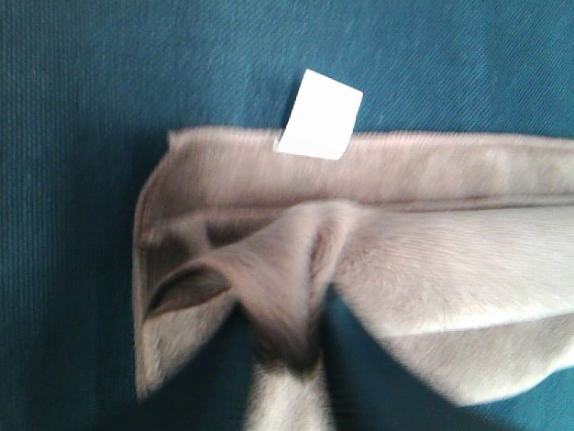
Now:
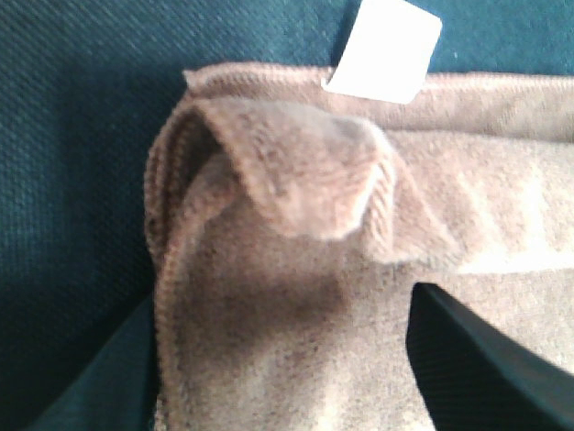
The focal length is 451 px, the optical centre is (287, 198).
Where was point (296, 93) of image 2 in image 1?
[254, 151]
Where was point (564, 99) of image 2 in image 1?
[472, 150]
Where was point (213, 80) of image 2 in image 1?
[190, 139]
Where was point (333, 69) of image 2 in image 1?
[282, 131]
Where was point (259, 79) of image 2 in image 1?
[226, 140]
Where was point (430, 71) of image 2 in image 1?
[358, 131]
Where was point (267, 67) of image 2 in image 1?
[232, 130]
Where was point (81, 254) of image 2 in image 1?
[87, 273]
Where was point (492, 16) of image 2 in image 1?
[409, 87]
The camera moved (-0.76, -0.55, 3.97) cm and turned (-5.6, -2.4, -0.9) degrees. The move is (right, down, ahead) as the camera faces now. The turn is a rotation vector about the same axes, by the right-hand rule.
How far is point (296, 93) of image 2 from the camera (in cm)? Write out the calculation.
Same point in image 1: (254, 151)
Lens distortion: small
With the camera's turn undone = (254, 151) rotated by (5.6, 2.4, 0.9) degrees = (274, 106)
Parallax in x = 274 − 296 = -22 px
Pixels from centre = 274 − 287 = -13 px
Depth = (focal length × move right − pixels from centre × move ahead) ÷ parallax = (451 × (-0.76) − (-13) × 3.97) ÷ (-22) = (-342.76 − (-51.61)) ÷ (-22) = -291.15 ÷ (-22) = 13.2 cm
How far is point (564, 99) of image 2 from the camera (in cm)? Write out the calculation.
Same point in image 1: (472, 150)
Lens distortion: small
With the camera's turn undone = (472, 150) rotated by (5.6, 2.4, 0.9) degrees = (499, 107)
Parallax in x = 499 − 564 = -65 px
Pixels from centre = 499 − 287 = 212 px
Depth = (focal length × move right − pixels from centre × move ahead) ÷ parallax = (451 × (-0.76) − 212 × 3.97) ÷ (-65) = (-342.76 − 841.64) ÷ (-65) = -1184.4 ÷ (-65) = 18.2 cm
